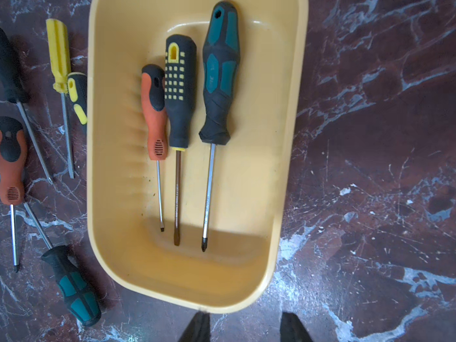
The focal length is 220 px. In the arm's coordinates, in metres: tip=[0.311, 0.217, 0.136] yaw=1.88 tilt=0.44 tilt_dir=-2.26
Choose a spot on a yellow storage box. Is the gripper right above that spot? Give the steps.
Yellow storage box: pixel (243, 188)
Where the gripper would land: (266, 262)
Gap right in the picture ≈ -0.034 m
Gap up in the picture ≈ 0.044 m
Picture right, in the arm's axes = (cos(yaw), sin(yaw)) = (cos(1.88), sin(1.88)) = (-0.304, 0.953)
Picture up, in the arm's axes = (-sin(yaw), cos(yaw)) = (-0.953, -0.304)
Move = gap right × picture right + gap up × picture up = -0.034 × (-0.304, 0.953) + 0.044 × (-0.953, -0.304) = (-0.032, -0.046) m
Target = tip + move = (0.311, 0.217) + (-0.032, -0.046) = (0.279, 0.171) m
Length of the move = √((-0.032)² + (-0.046)²) = 0.056 m
Lined up (within 0.02 m)? 0.056 ≥ 0.02, so no
